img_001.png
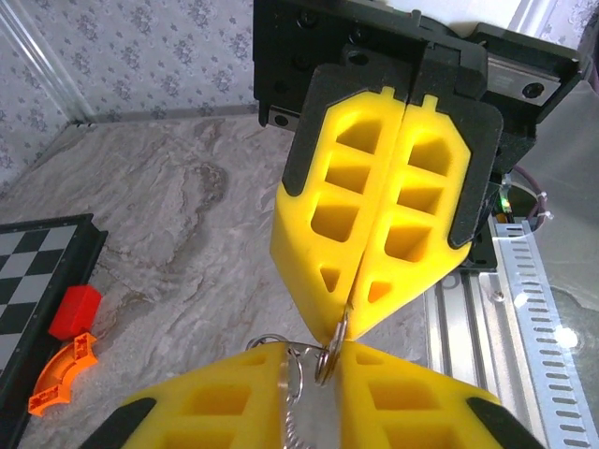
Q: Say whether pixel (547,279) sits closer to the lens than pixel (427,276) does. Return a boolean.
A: false
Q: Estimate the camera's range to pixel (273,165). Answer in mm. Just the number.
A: 592
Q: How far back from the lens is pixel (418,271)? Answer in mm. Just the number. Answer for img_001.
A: 90
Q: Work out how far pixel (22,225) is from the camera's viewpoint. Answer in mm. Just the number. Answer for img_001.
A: 526
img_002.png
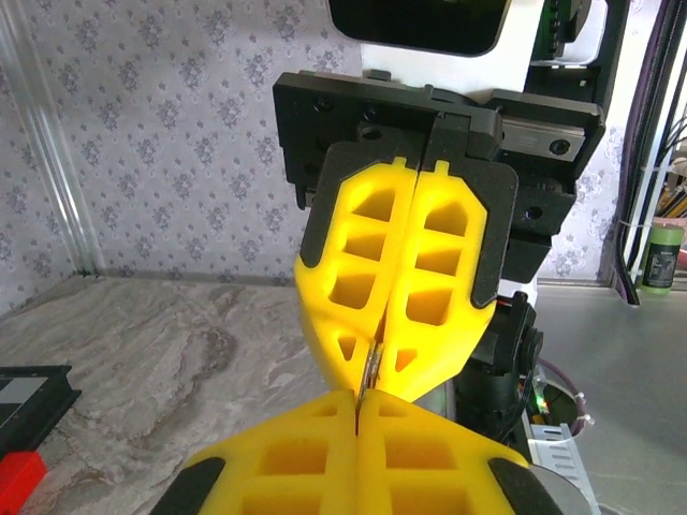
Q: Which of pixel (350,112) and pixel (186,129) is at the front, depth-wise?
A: pixel (350,112)
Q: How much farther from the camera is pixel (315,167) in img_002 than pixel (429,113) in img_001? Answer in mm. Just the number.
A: 55
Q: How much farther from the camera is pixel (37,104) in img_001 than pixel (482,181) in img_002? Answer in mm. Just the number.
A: 641
